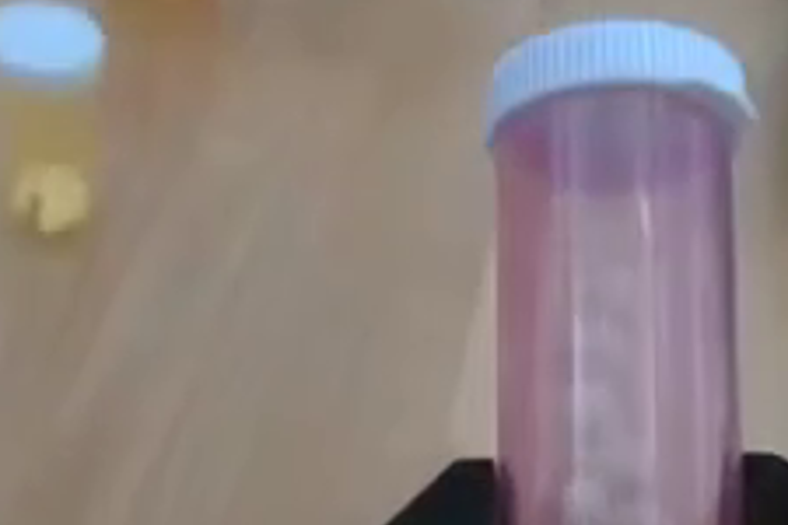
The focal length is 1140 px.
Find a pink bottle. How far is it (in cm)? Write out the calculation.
Location: (614, 96)
Opposite edges: (499, 374), (733, 374)
Size in the image = 733 - 499 = 234 px
Actual size ≈ 2.1 cm
Distance from the camera = focal length * actual size / size in the image = 1140 * 2.1 / 234 = 10.2 cm
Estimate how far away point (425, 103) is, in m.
0.377
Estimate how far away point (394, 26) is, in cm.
40.0
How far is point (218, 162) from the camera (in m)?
0.337
